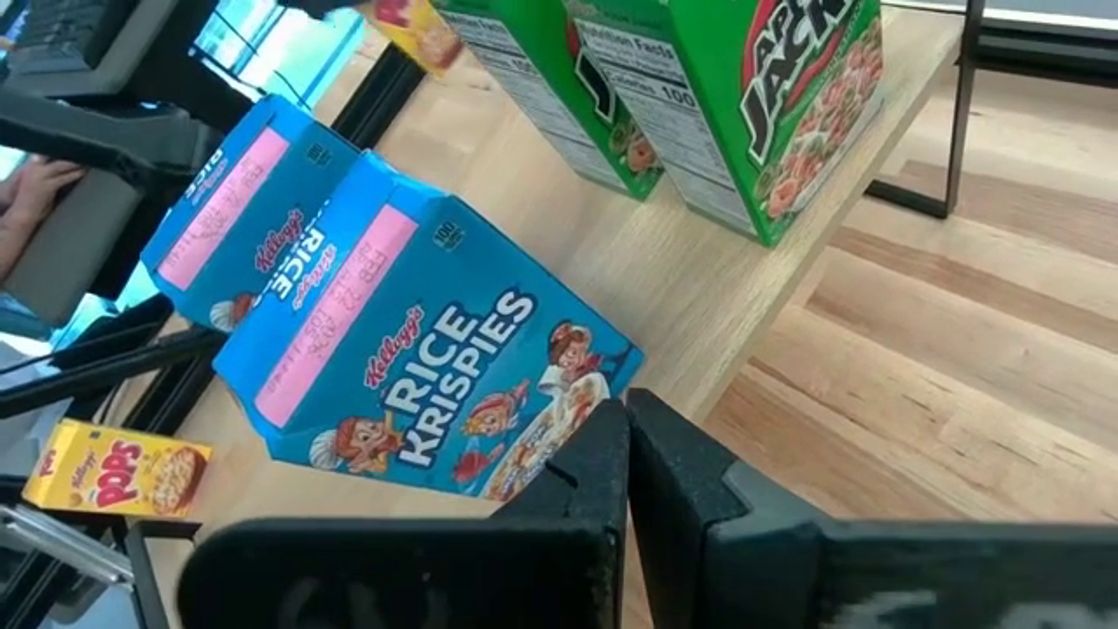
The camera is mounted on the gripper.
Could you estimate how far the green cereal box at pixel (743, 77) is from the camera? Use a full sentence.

The green cereal box at pixel (743, 77) lies at roughly 14.9 cm from the camera.

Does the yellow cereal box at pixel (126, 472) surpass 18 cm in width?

No

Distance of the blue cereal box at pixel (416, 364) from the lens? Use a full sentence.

The camera is separated from the blue cereal box at pixel (416, 364) by 14.3 cm.

